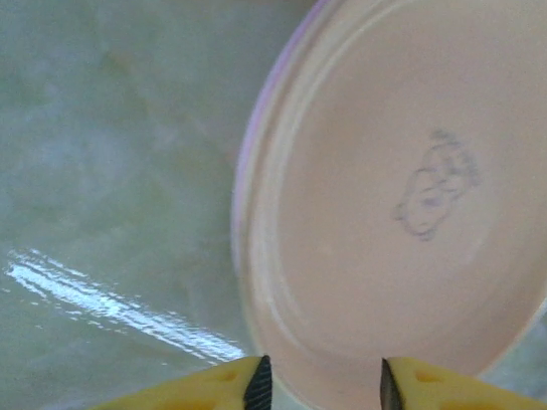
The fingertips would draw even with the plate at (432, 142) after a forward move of 10.8 cm.
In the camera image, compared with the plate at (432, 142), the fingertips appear lower.
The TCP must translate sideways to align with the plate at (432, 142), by 4.7 cm to the right.
